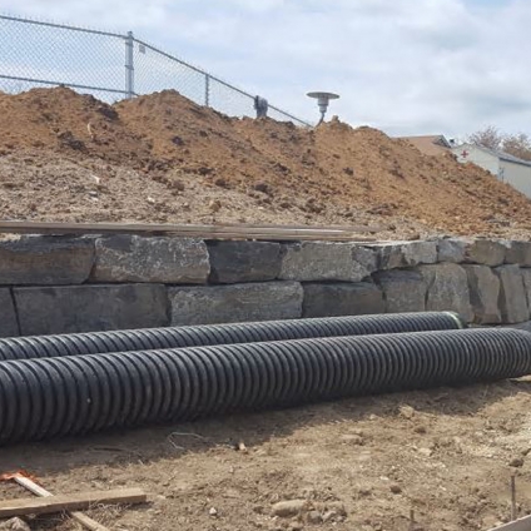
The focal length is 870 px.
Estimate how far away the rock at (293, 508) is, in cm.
404.3
